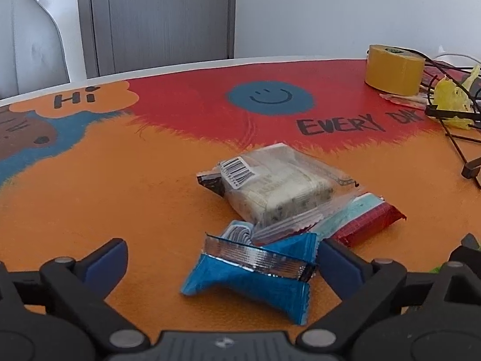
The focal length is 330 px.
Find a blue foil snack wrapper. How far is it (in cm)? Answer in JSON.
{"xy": [272, 274], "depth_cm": 13.3}
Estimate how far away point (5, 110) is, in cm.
32.0
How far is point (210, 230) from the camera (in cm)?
18.6
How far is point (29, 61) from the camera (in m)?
0.679
